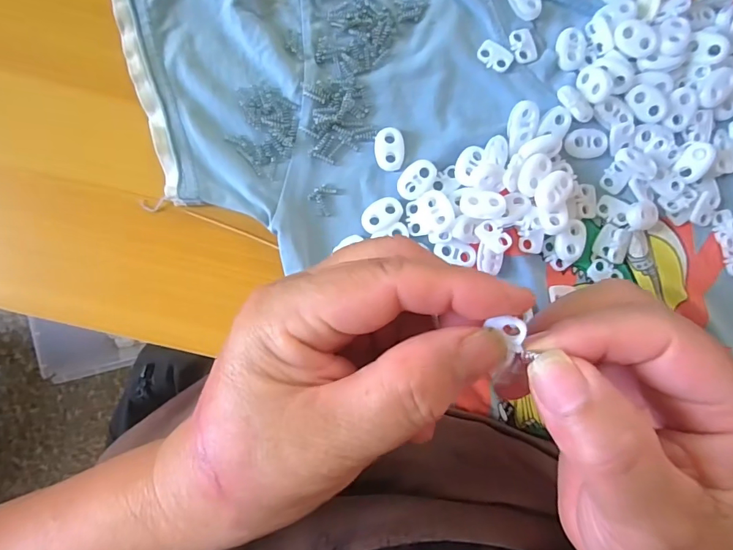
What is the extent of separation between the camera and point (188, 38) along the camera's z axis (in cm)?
23.4

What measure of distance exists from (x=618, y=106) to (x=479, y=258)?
0.361 feet

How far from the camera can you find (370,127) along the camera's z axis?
0.779 feet

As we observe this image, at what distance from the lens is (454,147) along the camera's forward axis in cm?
23.5

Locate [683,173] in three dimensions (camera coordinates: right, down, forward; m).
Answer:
(0.170, -0.055, 0.241)

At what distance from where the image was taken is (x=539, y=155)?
0.23 metres

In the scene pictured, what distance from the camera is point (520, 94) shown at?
0.24 meters

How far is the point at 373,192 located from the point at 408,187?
0.062 feet

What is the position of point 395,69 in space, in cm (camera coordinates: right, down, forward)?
(1.5, -10.9, 23.8)

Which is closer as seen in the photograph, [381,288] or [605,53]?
[381,288]

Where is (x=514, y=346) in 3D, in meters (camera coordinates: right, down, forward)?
(0.044, 0.021, 0.134)

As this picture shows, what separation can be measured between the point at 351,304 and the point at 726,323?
234mm

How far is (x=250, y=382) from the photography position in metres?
0.13

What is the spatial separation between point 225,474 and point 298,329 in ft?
0.16

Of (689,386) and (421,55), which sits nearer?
(689,386)

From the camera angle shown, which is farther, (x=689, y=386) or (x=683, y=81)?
(x=683, y=81)

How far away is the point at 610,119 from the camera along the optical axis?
236 mm

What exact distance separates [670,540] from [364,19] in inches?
9.78

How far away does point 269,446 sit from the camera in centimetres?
12.5

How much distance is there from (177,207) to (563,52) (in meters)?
0.22

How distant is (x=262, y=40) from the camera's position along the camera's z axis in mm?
229
